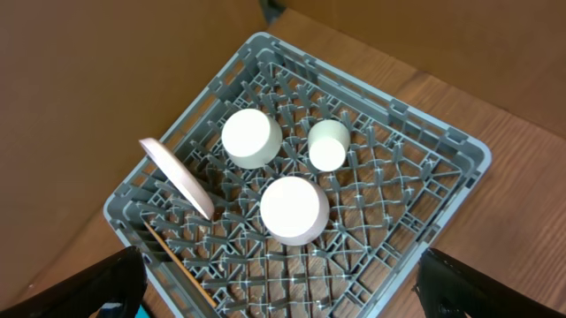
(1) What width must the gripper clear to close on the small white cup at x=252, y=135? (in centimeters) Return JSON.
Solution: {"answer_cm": 11.4}
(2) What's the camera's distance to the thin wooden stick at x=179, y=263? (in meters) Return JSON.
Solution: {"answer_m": 0.558}
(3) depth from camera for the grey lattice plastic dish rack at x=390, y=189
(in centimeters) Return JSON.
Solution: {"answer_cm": 50.4}
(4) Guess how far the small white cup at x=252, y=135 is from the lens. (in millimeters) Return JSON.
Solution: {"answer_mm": 529}
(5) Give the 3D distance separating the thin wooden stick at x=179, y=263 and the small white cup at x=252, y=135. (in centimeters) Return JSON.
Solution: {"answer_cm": 28.9}
